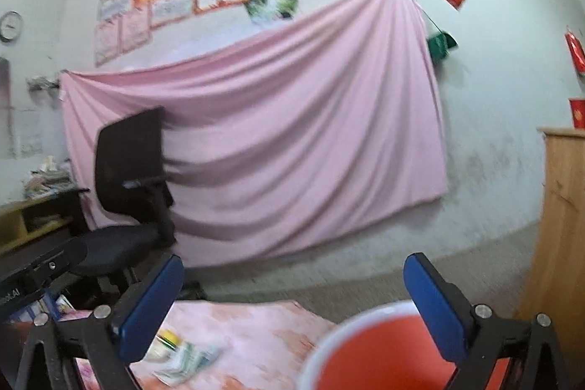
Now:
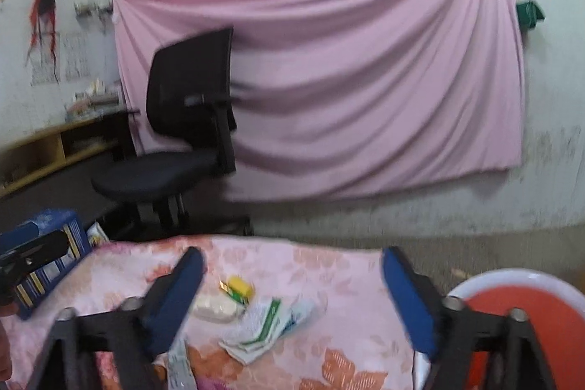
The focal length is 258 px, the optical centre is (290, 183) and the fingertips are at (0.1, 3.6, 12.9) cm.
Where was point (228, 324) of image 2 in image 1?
[161, 362]
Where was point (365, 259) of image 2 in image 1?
[265, 310]
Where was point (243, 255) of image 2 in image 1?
[174, 315]
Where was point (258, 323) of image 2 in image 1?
[180, 360]
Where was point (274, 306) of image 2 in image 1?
[189, 347]
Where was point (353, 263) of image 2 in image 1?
[255, 315]
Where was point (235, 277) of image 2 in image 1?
[167, 331]
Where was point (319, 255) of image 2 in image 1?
[230, 311]
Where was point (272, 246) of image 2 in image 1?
[196, 307]
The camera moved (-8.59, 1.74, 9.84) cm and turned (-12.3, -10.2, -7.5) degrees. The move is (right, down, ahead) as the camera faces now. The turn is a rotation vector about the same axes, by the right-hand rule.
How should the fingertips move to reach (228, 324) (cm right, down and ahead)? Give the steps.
Same point in image 1: (161, 362)
Lens distortion: too large to triangulate
Depth by eye ≈ 22.5 cm
Right of the camera ≈ -6.2 cm
Down from the camera ≈ 14.1 cm
From the fingertips = (right, down, depth) − fingertips = (-6.2, 14.1, 22.5) − (0.1, 3.6, 12.9) = (-6.3, 10.5, 9.6) cm
Between the fingers? no
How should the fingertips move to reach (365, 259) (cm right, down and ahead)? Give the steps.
Same point in image 1: (265, 310)
Lens distortion: too large to triangulate
Depth by eye ≈ 31.2 cm
Right of the camera ≈ 9.7 cm
Down from the camera ≈ 9.7 cm
From the fingertips = (right, down, depth) − fingertips = (9.7, 9.7, 31.2) − (0.1, 3.6, 12.9) = (9.6, 6.1, 18.3) cm
Between the fingers? no
